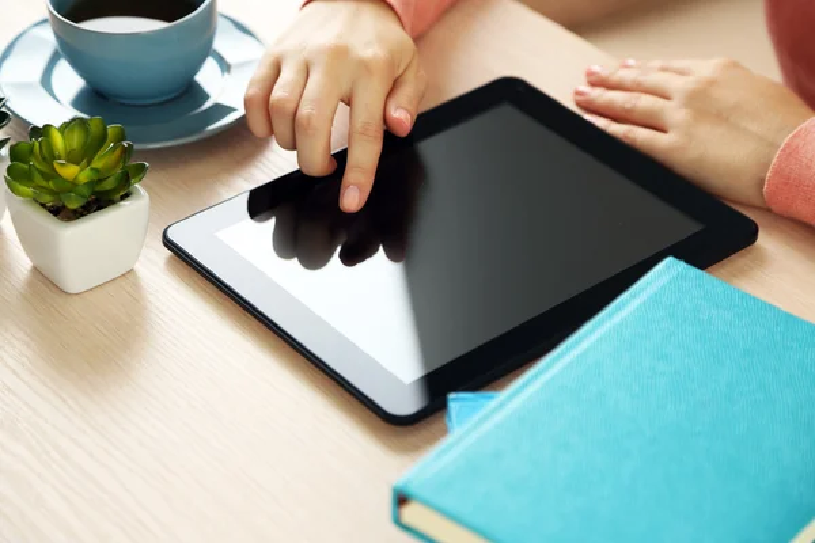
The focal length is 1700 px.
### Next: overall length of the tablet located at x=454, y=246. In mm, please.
265 millimetres

